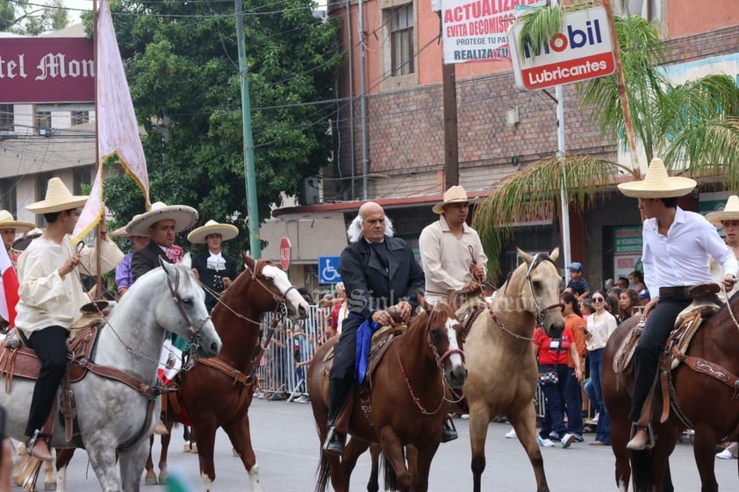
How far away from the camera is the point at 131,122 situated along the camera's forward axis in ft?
34.1

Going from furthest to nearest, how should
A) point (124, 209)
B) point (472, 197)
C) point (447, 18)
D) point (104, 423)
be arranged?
point (124, 209) > point (472, 197) > point (447, 18) > point (104, 423)

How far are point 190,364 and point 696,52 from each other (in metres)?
15.2

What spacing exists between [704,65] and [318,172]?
44.3ft

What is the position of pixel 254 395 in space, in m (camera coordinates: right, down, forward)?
(-2.34, 3.05, 22.73)

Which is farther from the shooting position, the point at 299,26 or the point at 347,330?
the point at 299,26

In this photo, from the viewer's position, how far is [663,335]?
28.2ft

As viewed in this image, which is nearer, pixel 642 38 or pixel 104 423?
pixel 104 423

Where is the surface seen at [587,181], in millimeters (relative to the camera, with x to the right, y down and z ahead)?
(3058, -898, 15617)

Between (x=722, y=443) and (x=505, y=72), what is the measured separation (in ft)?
59.4

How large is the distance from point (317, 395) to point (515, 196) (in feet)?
23.3

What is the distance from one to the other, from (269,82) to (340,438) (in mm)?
22218

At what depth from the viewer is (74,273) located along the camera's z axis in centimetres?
844

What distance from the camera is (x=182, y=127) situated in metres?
30.6

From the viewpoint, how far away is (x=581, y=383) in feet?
49.2

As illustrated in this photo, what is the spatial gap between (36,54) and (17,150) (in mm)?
34407

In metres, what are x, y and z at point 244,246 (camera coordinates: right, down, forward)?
(-3.50, 0.02, 31.16)

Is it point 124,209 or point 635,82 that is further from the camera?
point 124,209

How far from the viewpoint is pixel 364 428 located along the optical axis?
891cm

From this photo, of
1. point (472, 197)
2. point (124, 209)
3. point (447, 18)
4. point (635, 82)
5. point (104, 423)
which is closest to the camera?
point (104, 423)

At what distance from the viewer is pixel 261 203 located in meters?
30.5

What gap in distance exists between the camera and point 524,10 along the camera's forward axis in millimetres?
16938

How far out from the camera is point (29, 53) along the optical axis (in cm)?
1209
